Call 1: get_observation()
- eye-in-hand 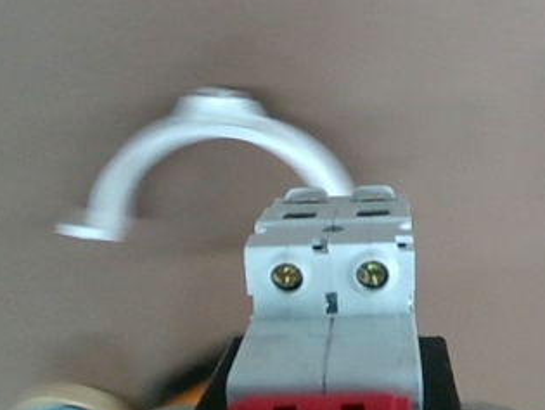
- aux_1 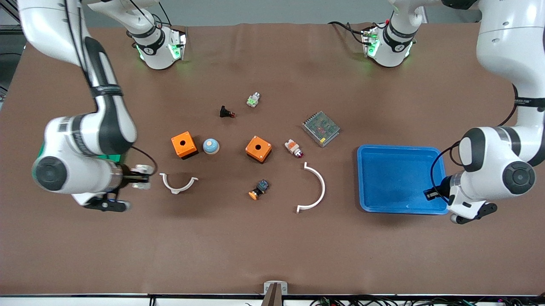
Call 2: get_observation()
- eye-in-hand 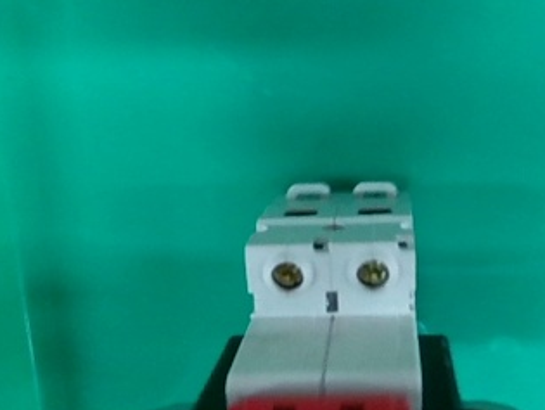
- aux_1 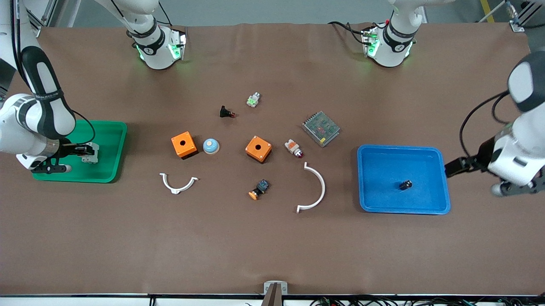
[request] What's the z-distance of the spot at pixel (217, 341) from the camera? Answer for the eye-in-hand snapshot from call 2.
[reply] Close to 0.211 meters.
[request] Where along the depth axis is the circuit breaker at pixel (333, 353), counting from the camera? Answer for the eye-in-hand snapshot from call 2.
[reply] Depth: 0.137 meters.
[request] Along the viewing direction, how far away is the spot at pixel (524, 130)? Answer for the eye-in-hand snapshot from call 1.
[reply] Its depth is about 0.307 meters.
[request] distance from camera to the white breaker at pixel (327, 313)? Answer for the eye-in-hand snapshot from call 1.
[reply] About 0.148 meters from the camera.
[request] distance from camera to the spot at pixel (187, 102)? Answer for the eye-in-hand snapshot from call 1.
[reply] Around 0.312 meters.
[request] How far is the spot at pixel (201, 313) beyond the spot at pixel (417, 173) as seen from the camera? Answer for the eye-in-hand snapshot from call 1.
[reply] My estimate is 0.055 meters.
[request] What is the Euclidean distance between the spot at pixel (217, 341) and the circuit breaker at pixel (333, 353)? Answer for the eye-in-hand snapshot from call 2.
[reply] Looks like 0.079 meters.
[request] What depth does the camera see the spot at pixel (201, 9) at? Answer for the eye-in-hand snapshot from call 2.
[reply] It's 0.167 meters away.
